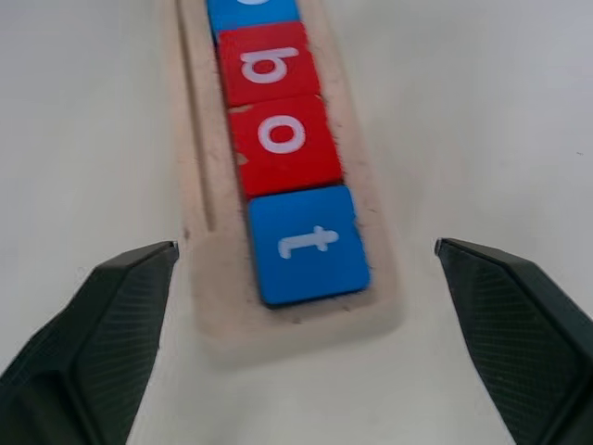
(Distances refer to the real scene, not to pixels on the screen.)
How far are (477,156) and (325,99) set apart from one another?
0.059 meters

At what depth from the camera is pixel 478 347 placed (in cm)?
8.1

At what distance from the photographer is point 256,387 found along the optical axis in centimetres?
11.0

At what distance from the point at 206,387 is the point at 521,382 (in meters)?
0.082

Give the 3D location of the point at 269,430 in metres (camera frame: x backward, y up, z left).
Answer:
(-0.107, -0.062, 0.007)

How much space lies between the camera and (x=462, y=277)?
3.50 inches

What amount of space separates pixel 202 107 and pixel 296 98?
0.032 metres

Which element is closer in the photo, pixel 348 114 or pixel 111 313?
pixel 111 313

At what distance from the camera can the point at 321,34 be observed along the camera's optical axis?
0.460 ft

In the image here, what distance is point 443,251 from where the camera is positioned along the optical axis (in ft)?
0.324

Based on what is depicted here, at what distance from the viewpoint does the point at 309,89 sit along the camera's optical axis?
0.117 m

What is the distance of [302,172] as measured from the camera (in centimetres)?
10.8

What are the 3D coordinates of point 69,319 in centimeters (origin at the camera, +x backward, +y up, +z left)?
(-6.2, -1.7, 3.8)

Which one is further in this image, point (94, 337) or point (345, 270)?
point (345, 270)

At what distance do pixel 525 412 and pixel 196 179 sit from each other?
0.326 feet

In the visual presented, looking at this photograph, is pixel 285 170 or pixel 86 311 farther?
pixel 285 170

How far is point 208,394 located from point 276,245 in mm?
50

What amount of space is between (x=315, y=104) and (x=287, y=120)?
0.011 m

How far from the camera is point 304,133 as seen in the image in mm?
112

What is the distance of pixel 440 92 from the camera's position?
0.457ft

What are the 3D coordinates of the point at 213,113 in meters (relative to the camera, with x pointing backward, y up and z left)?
(-0.120, 0.036, 0.026)
